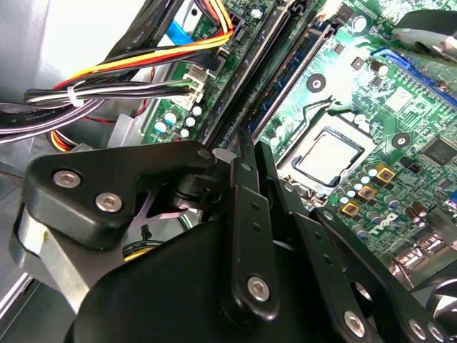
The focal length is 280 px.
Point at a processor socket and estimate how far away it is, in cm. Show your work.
Pixel: (332, 146)
Opposite edges: (300, 183), (353, 123)
Size in the image = sqrt((353 - 300)**2 + (183 - 123)**2) = 80 px
Actual size ~ 5.5 cm
Distance from the camera = focal length * actual size / size in the image = 280 * 5.5 / 80 = 19.2 cm
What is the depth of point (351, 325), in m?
0.07
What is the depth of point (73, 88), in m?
0.13
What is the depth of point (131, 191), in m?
0.08
